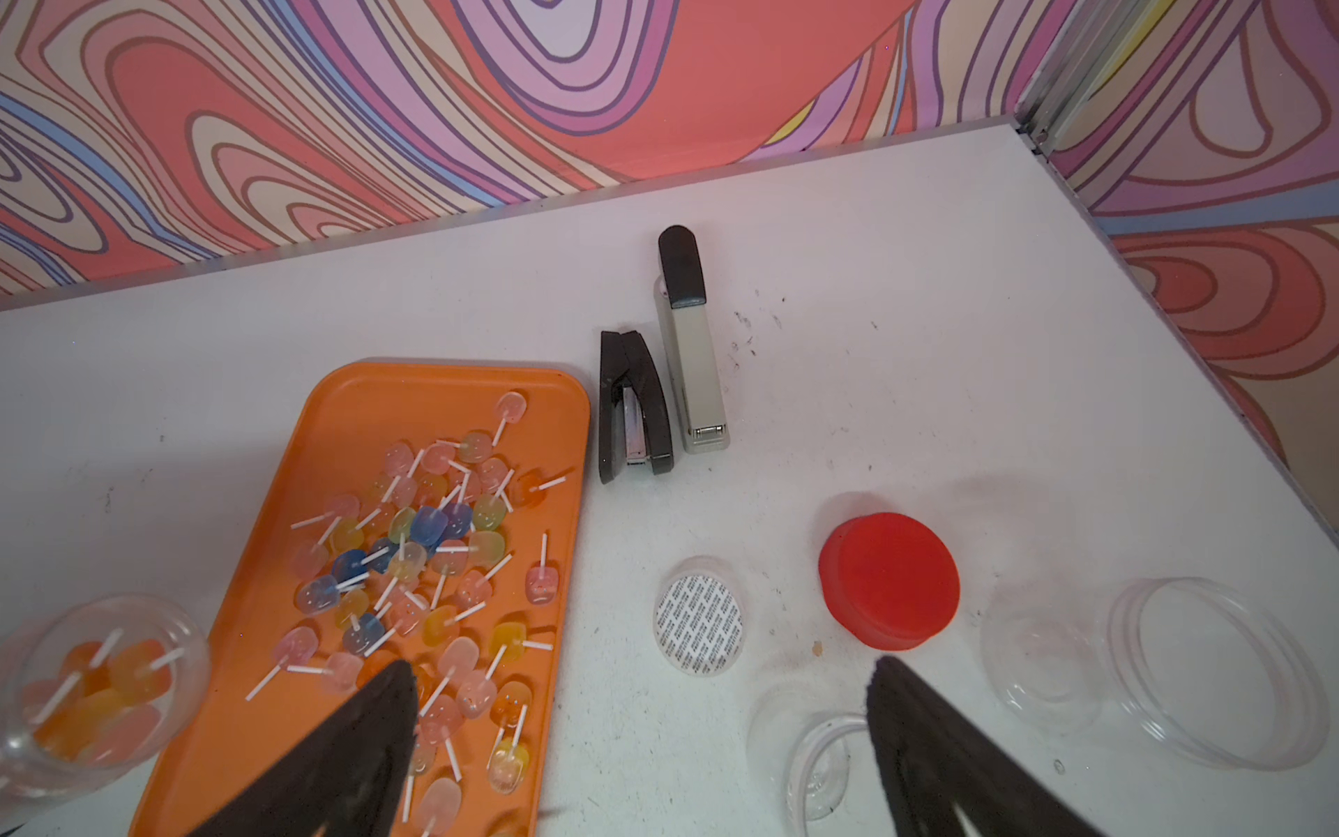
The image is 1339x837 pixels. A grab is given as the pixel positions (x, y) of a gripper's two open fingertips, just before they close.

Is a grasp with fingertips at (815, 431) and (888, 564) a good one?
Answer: No

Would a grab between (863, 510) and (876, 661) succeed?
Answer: Yes

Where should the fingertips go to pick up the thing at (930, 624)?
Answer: [[840, 508], [923, 664]]

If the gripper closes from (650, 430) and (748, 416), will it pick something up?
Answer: No

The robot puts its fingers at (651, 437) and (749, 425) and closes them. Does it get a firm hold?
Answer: No

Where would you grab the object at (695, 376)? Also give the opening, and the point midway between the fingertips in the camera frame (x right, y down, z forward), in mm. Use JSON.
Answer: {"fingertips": [[656, 350], [721, 338]], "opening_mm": 49, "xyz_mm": [30, -50, 342]}

